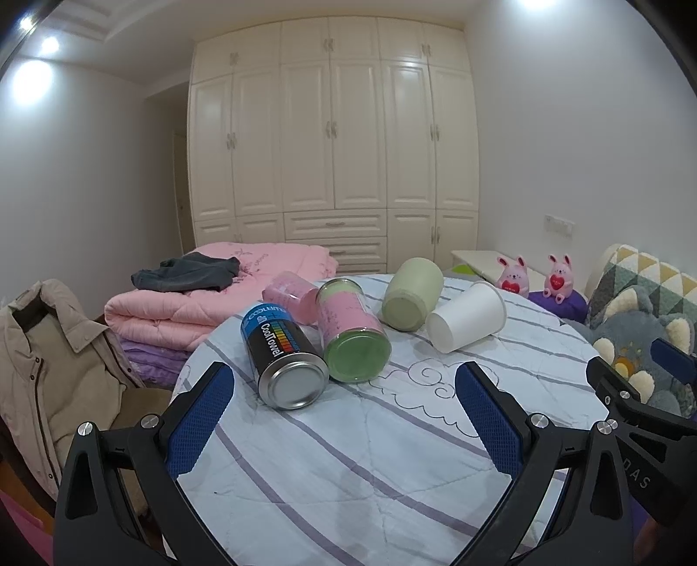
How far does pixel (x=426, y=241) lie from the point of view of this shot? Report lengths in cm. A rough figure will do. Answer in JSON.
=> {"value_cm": 206}
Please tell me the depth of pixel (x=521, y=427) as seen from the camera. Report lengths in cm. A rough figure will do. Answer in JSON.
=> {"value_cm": 6}
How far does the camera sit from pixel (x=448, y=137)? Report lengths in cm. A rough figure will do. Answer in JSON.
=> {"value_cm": 177}
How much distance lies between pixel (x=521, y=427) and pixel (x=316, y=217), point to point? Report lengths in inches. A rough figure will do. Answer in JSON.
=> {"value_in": 80}
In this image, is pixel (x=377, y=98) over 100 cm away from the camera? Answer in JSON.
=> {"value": true}
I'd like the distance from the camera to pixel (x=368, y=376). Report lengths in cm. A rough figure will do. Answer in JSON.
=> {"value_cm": 26}
